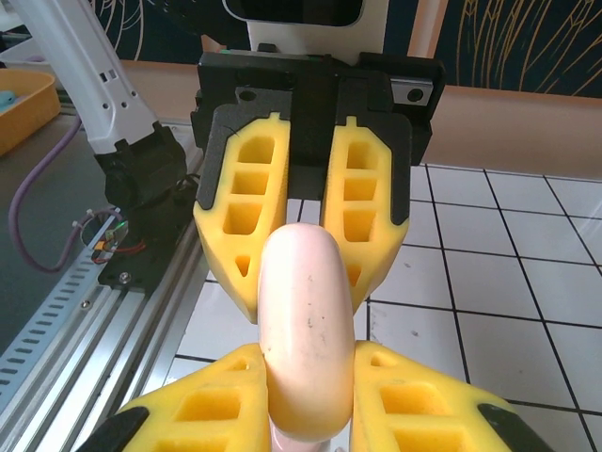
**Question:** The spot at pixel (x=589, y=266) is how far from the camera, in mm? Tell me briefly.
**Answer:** Seen from the camera, the spot at pixel (x=589, y=266) lies at a depth of 486 mm.

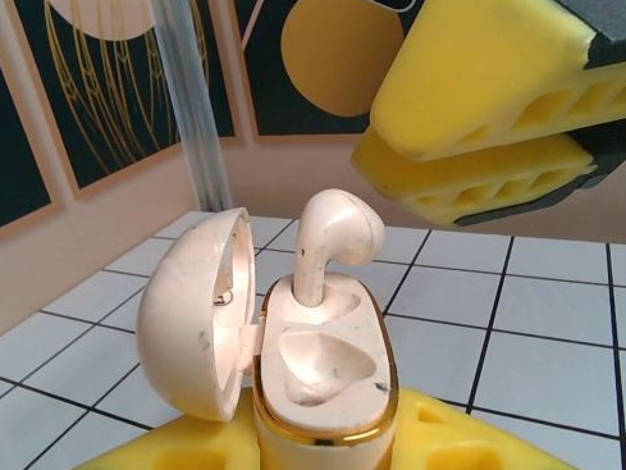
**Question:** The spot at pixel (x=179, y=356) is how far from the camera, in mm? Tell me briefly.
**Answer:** Seen from the camera, the spot at pixel (x=179, y=356) lies at a depth of 68 mm.

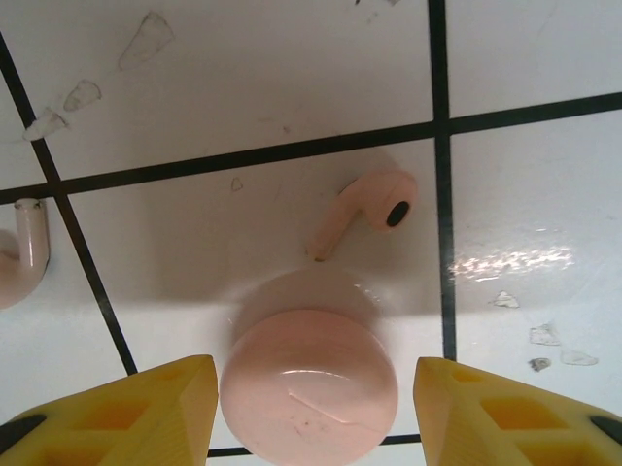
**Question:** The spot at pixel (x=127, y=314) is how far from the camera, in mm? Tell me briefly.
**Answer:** Seen from the camera, the spot at pixel (x=127, y=314) lies at a depth of 115 mm.

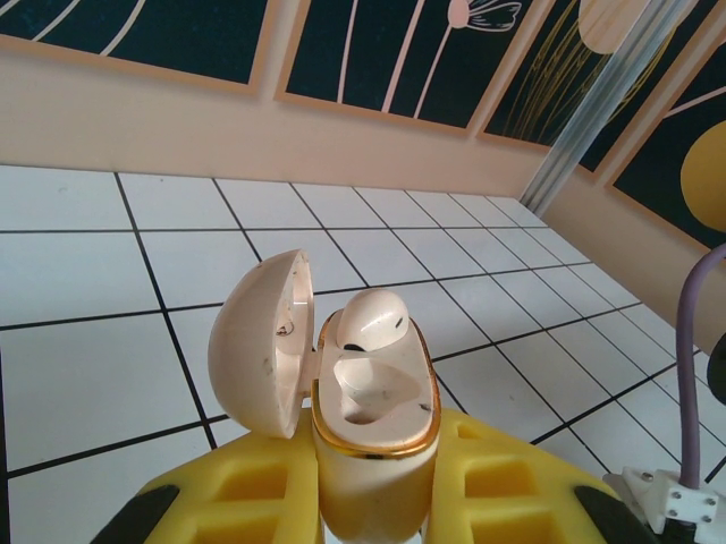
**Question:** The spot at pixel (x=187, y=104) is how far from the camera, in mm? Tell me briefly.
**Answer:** Seen from the camera, the spot at pixel (x=187, y=104) lies at a depth of 444 mm.

